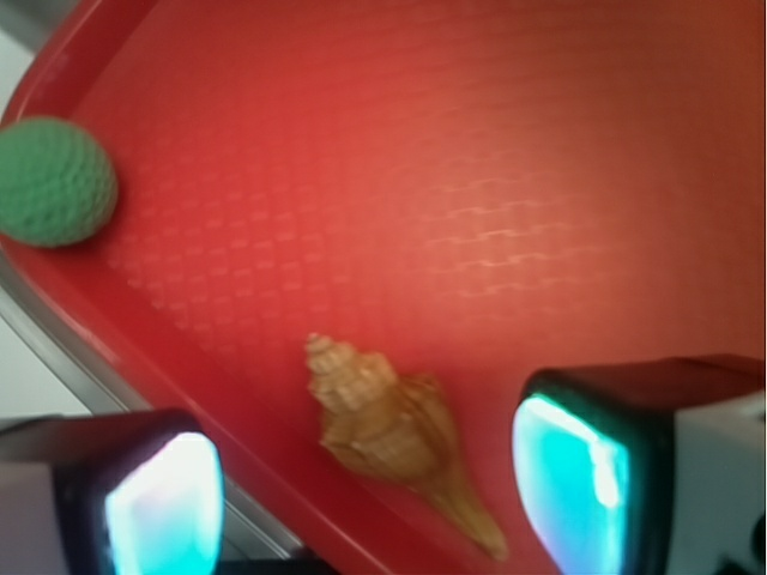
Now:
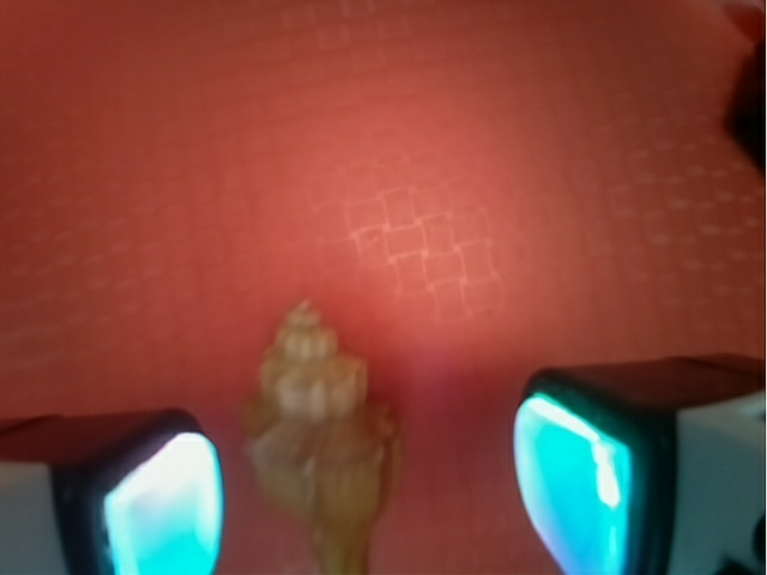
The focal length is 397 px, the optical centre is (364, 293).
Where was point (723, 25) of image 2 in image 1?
out of view
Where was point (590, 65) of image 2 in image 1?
out of view
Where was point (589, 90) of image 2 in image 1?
out of view
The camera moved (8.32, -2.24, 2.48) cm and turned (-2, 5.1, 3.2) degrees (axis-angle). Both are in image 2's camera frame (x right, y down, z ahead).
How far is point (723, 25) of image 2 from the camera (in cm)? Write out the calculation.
Same point in image 1: out of view, so can't triangulate
Estimated depth ~ 11.1 cm
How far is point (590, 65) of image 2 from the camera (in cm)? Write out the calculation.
Same point in image 1: out of view, so can't triangulate
Estimated depth ~ 11.0 cm
